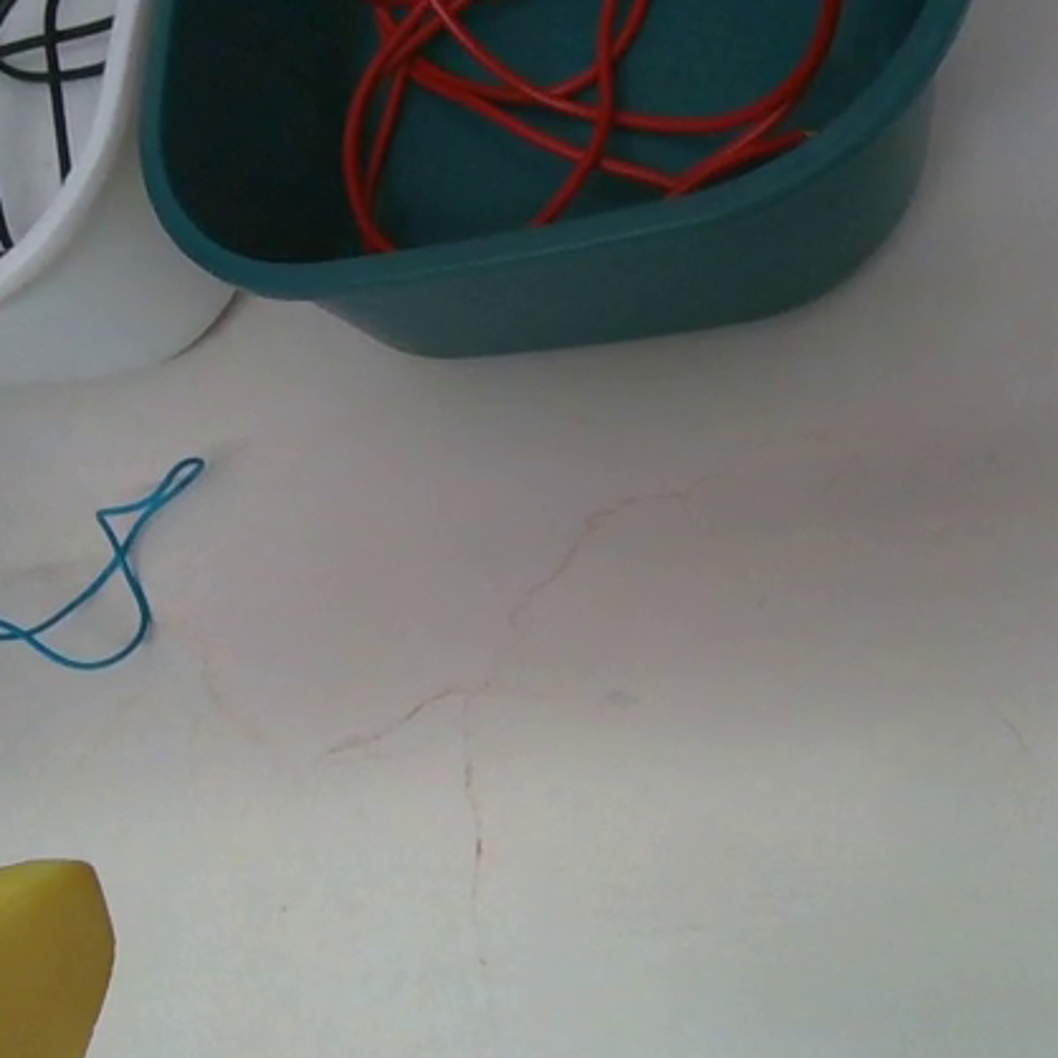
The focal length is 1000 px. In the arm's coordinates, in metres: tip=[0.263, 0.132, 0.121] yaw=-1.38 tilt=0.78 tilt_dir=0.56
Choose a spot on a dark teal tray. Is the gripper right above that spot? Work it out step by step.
Dark teal tray: at (264, 44)
Where the gripper would land: (784, 863)
Error right in the picture ≈ -0.107 m
Error up in the picture ≈ 0.186 m
Picture right, in the arm's axes = (cos(yaw), sin(yaw)) = (cos(-1.38), sin(-1.38)) = (0.190, -0.982)
Picture up, in the arm's axes = (-sin(yaw), cos(yaw)) = (0.982, 0.190)
Move = error right × picture right + error up × picture up = -0.107 × (0.190, -0.982) + 0.186 × (0.982, 0.190) = (0.162, 0.140) m
New position = tip + move = (0.263, 0.132) + (0.162, 0.140) = (0.425, 0.272) m
Length of the move = √(0.162² + 0.140²) = 0.214 m
Lined up (within 0.02 m)? 0.214 ≥ 0.02, so no
